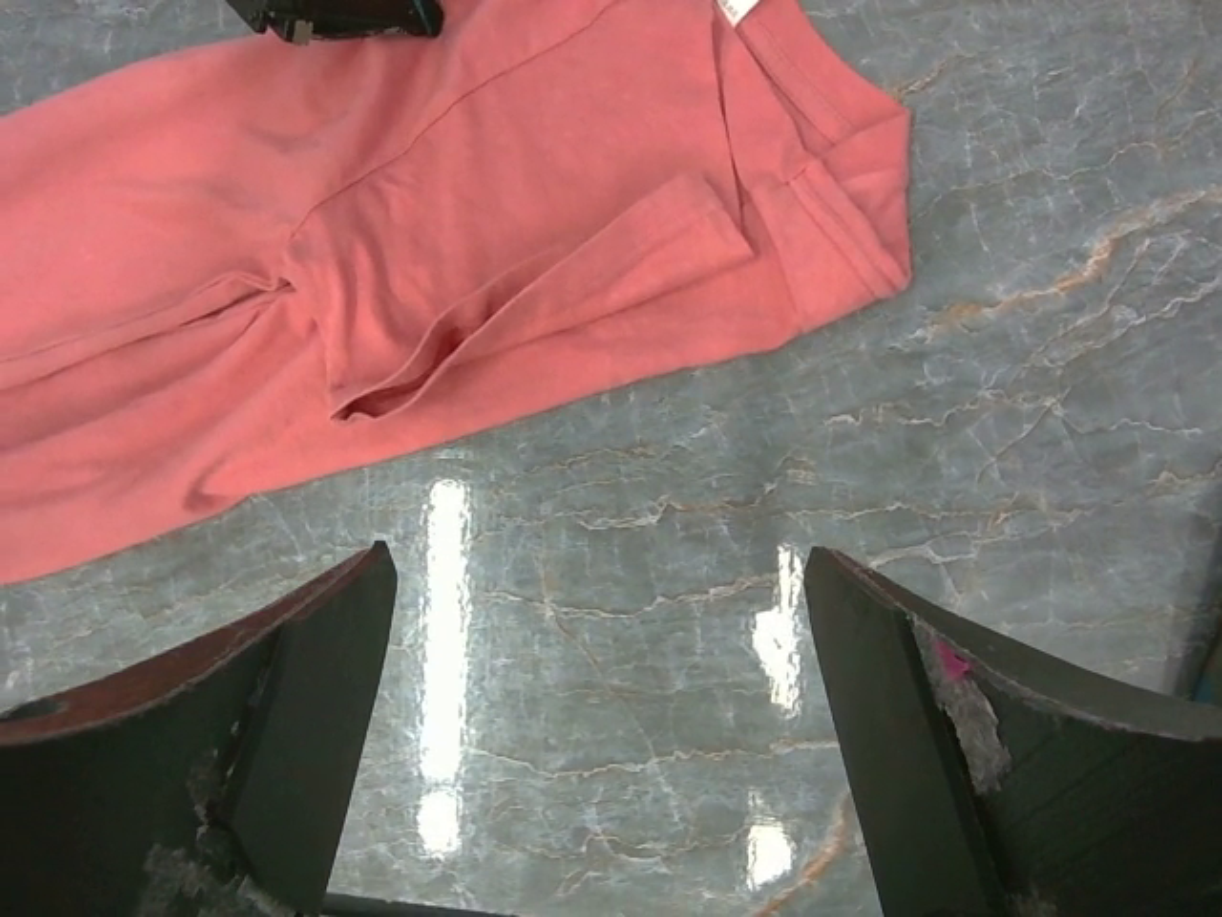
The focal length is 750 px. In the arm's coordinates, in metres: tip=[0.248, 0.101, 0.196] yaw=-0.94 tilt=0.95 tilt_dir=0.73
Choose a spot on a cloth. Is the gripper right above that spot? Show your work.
Cloth: pixel (291, 266)
Where the gripper would land: (662, 539)
Offset right in the image ≈ -0.173 m
Offset up in the image ≈ 0.130 m
Image right, in the arm's axes = (cos(yaw), sin(yaw)) = (cos(-0.94), sin(-0.94)) = (0.590, -0.808)
Image up, in the arm's axes = (-sin(yaw), cos(yaw)) = (0.808, 0.590)
Move = offset right × image right + offset up × image up = -0.173 × (0.590, -0.808) + 0.130 × (0.808, 0.590) = (0.003, 0.216) m
Goal = tip + move = (0.248, 0.101) + (0.003, 0.216) = (0.251, 0.317) m
Length of the move = √(0.003² + 0.216²) = 0.216 m
Lined up (within 0.02 m)? 0.216 ≥ 0.02, so no
